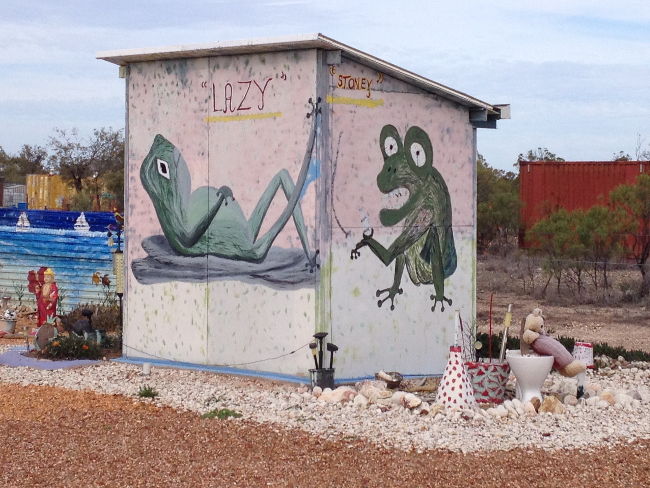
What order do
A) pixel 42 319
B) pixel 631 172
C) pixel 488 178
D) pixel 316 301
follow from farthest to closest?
pixel 488 178
pixel 631 172
pixel 42 319
pixel 316 301

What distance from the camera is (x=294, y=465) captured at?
680cm

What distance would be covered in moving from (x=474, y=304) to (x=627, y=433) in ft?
11.2

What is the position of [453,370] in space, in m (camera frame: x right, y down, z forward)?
(1.19, 1.16, 8.49)

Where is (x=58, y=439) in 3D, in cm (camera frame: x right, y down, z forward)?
(-217, 158, 766)

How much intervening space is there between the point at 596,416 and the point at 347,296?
9.12 ft

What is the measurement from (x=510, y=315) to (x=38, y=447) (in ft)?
15.4

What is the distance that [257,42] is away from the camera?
9.44 meters

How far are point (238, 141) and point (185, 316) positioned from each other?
2076 millimetres

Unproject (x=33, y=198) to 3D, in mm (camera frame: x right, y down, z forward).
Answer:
(-11825, -1874, 37579)

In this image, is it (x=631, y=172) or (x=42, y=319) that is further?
(x=631, y=172)

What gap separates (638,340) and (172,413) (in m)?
8.05

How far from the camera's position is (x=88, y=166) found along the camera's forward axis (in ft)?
128

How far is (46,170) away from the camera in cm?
4586

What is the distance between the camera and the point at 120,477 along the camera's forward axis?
6.55 metres

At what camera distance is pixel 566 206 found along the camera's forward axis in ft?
86.3

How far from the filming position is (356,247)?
31.8 feet

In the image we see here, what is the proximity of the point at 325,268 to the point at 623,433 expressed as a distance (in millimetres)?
3278

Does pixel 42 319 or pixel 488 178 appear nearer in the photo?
pixel 42 319

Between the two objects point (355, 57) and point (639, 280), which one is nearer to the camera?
point (355, 57)

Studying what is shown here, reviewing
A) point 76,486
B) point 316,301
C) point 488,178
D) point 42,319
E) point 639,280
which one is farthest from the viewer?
point 488,178

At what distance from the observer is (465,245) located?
10.9 m

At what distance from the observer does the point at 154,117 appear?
10677 mm
